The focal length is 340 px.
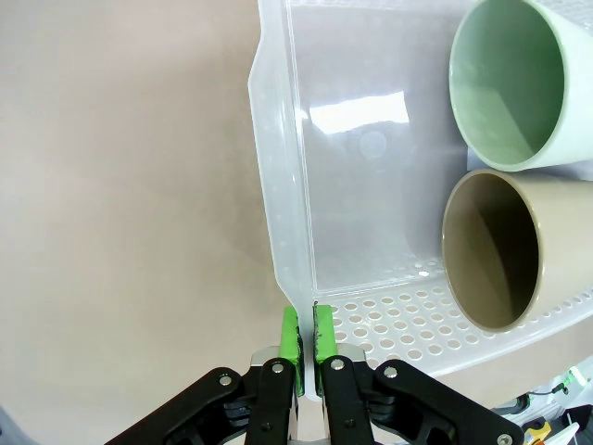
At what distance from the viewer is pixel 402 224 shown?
0.20 metres

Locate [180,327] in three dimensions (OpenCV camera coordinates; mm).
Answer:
(-78, 67, 210)

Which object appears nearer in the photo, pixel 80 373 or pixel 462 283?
pixel 462 283

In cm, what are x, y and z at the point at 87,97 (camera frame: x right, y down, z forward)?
(-11.6, -7.2, 15.2)

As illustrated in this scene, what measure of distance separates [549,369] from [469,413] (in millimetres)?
348

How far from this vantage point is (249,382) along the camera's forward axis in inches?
3.88

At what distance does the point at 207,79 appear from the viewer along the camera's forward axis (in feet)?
0.51

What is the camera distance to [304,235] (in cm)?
11.1

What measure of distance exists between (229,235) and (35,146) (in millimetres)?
136

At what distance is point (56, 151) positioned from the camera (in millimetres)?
160

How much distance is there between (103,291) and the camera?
7.71 inches

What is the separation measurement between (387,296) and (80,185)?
7.89 inches

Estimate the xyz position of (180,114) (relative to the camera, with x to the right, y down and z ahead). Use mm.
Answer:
(-61, -59, 162)

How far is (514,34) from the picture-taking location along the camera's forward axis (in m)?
0.13

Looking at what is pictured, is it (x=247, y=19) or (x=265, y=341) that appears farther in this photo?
(x=265, y=341)

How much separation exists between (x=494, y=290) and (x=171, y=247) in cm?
19.1

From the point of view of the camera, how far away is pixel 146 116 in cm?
16.0

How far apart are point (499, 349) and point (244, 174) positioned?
0.17 metres

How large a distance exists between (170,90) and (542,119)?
205mm

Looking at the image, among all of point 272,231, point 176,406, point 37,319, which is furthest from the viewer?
point 37,319

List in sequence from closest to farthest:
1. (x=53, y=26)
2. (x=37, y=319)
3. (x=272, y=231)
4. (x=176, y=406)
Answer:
(x=176, y=406), (x=272, y=231), (x=53, y=26), (x=37, y=319)

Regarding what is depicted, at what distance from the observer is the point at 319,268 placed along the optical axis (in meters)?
0.20

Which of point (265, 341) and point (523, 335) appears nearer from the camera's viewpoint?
point (523, 335)
